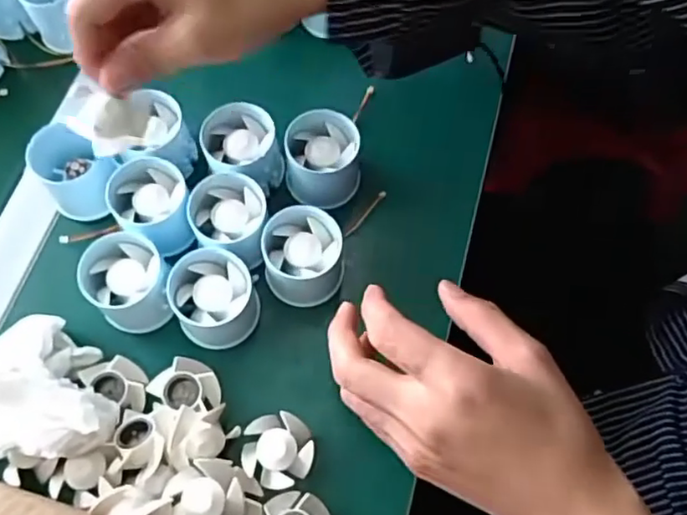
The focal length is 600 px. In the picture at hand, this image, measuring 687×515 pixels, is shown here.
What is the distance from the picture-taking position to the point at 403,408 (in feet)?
0.990

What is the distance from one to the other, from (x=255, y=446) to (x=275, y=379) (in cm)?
4.6

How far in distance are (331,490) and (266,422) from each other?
0.059 meters

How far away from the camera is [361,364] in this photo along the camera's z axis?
31.3 cm

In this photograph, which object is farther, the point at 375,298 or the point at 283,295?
the point at 283,295

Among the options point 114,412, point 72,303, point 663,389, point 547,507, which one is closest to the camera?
point 547,507

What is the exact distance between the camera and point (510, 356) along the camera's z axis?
308mm

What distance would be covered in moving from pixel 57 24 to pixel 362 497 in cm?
43.1

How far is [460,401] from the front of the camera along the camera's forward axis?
0.279 metres

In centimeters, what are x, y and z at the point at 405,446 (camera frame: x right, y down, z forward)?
(3.1, 9.6, 30.8)

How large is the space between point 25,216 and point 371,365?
11.95 inches

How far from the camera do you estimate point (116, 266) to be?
385mm

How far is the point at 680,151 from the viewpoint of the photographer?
2.871 ft

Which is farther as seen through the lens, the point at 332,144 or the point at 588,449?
the point at 332,144

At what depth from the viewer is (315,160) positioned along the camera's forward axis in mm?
416

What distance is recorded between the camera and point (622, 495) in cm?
29.2

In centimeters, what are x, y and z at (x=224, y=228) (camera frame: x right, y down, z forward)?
(-8.0, -1.9, 39.7)

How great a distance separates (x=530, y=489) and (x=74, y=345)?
0.289 metres

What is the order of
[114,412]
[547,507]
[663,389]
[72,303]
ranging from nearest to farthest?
[547,507]
[114,412]
[72,303]
[663,389]

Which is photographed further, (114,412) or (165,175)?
(165,175)

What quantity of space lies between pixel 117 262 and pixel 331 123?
0.175 meters

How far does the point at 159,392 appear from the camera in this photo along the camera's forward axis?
0.376 m

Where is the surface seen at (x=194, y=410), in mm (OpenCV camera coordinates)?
(-92, 94, 366)
